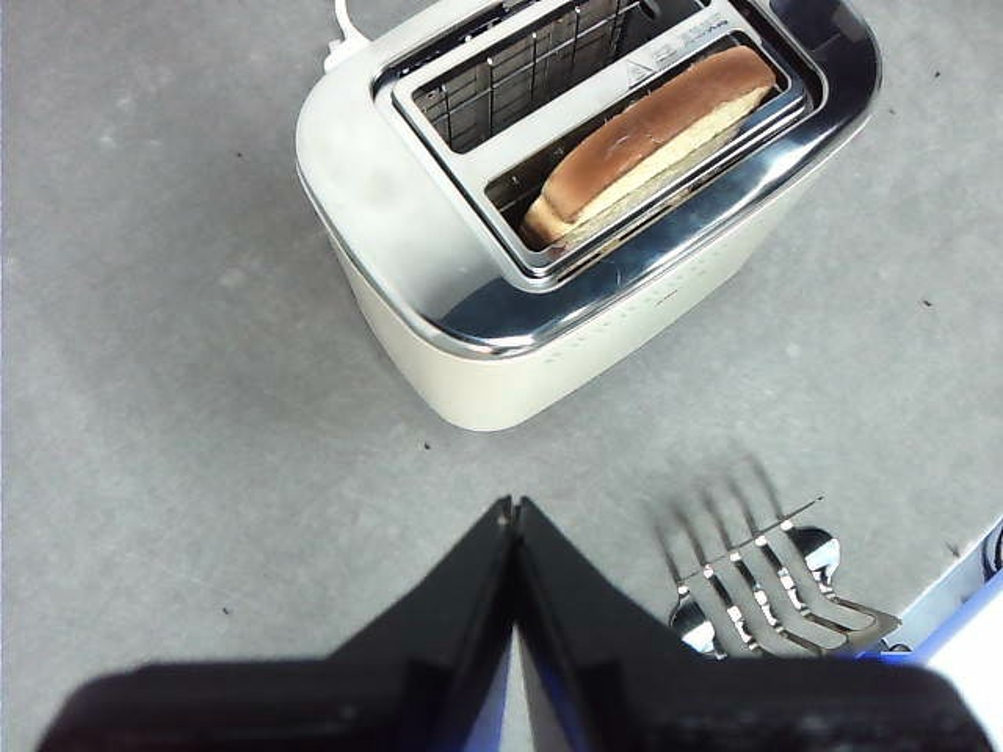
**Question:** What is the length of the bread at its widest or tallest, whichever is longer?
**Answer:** 10.9 cm

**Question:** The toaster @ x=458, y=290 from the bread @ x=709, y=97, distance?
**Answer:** 11.7 cm

